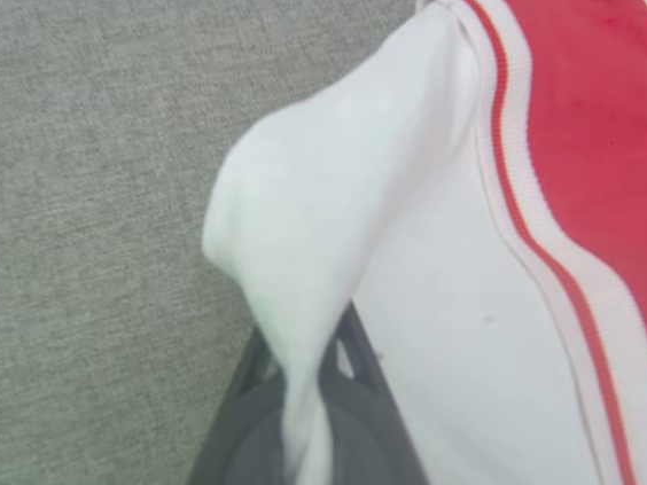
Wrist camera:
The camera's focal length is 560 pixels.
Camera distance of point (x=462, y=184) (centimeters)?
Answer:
Estimated at 14.3 cm.
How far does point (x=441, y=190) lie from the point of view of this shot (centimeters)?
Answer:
Close to 13.9 cm.
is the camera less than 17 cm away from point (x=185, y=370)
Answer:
yes
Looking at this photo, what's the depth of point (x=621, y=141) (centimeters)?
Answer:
About 15.5 cm from the camera.
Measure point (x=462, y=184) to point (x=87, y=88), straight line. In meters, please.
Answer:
It comes to 0.101 m.
